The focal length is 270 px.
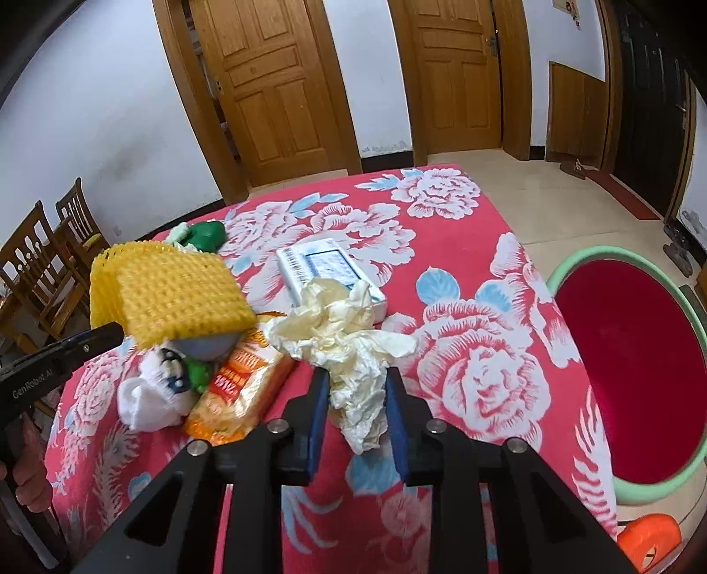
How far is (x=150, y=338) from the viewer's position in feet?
0.352

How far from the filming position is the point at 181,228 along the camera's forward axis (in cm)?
27.3

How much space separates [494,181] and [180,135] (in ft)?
6.668

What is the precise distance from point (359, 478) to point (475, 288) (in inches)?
5.70

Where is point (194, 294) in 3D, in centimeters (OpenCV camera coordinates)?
(-9.0, -0.7, 13.3)

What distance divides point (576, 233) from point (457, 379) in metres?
1.396

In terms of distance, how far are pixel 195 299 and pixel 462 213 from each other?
0.245 m

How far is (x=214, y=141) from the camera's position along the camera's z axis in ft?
4.528

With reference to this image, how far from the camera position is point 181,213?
1.677 meters

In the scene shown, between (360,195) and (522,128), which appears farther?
(522,128)

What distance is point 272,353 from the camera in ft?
0.493

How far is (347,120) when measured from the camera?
1.382 meters

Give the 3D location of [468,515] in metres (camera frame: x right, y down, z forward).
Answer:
(0.025, 0.046, 0.043)

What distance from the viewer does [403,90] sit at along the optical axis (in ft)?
4.079

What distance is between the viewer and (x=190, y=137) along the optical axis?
1.262 m

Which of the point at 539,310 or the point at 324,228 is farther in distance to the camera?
the point at 324,228

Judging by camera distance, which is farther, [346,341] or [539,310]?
[539,310]

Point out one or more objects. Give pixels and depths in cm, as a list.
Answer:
- crumpled cream paper (349, 340): 12.1 cm
- white box (327, 270): 19.2 cm
- white cloth (150, 398): 11.7 cm
- snack packet (239, 393): 13.8 cm
